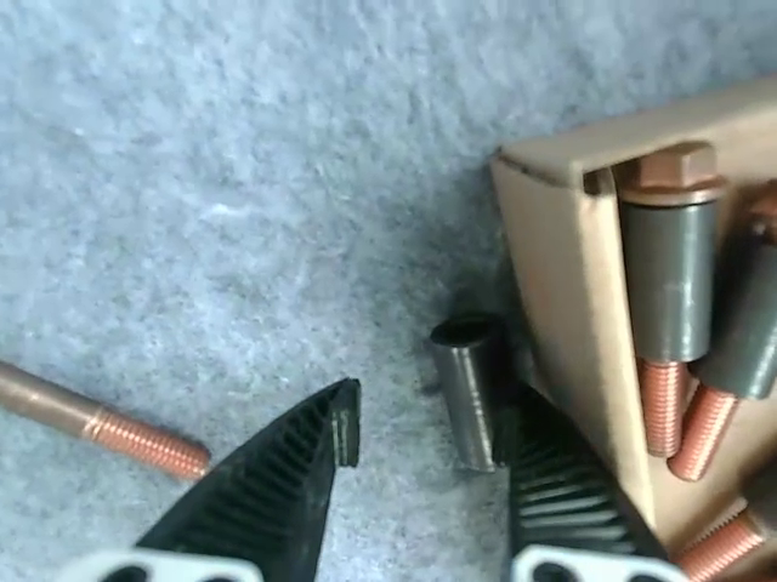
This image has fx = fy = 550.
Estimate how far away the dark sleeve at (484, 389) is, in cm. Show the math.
Actual size ≈ 1.6 cm
Edge pixels: (446, 400), (517, 381)
Size in the image = √((517 − 446)² + (400 − 381)²) = 73 px
Depth = focal length × actual size ÷ size in the image = 550 × 1.6 ÷ 73 = 12.1 cm
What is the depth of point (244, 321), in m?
0.12
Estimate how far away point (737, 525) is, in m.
0.13
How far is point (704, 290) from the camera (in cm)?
9.8
